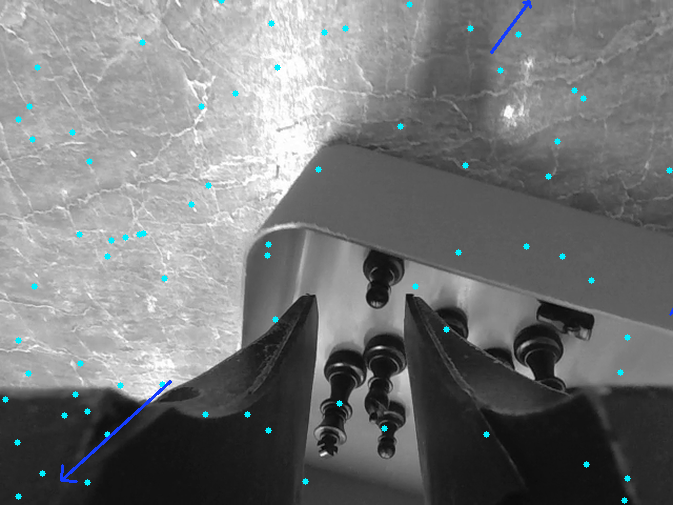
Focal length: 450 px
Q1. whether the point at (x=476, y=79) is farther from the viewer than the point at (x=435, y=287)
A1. No

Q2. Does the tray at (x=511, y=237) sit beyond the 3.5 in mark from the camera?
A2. Yes

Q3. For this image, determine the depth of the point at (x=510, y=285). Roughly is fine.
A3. 4 in

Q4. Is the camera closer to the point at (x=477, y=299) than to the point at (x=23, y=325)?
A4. Yes

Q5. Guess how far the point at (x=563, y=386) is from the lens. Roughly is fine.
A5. 6 in

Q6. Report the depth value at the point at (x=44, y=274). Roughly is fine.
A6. 9 in

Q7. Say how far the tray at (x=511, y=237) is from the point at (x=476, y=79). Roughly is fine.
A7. 2 in

